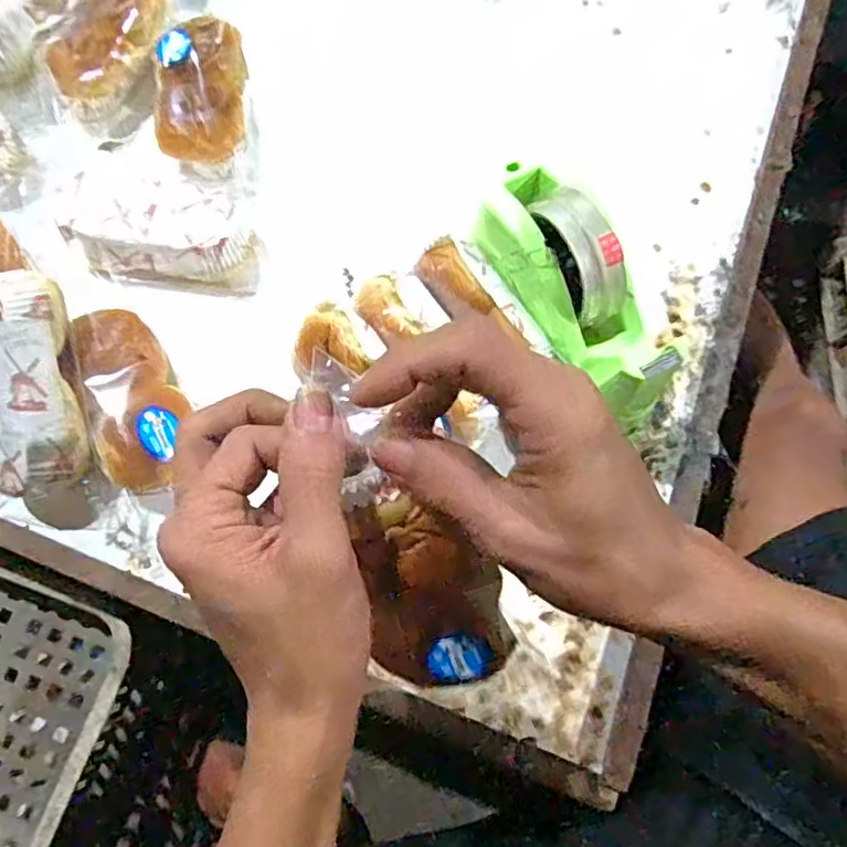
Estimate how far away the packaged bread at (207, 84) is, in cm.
55.3
